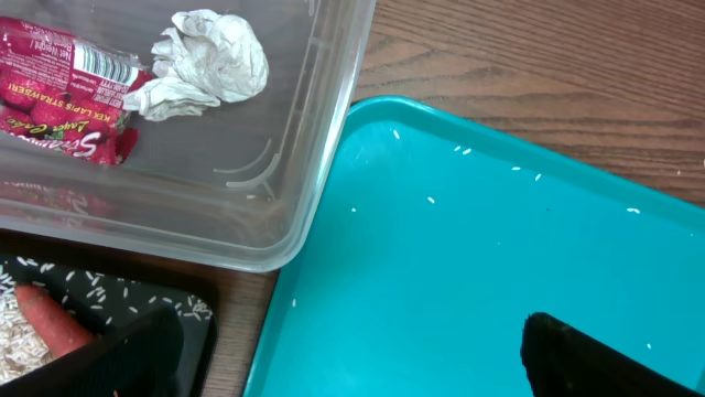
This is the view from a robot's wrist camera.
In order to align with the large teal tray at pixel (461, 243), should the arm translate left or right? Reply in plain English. Right, that's it.
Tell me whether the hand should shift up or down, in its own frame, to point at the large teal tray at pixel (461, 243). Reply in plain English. Go down.
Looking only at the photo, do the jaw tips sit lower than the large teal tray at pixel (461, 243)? Yes.
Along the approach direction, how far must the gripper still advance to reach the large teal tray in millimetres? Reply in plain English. The large teal tray is 158 mm ahead.
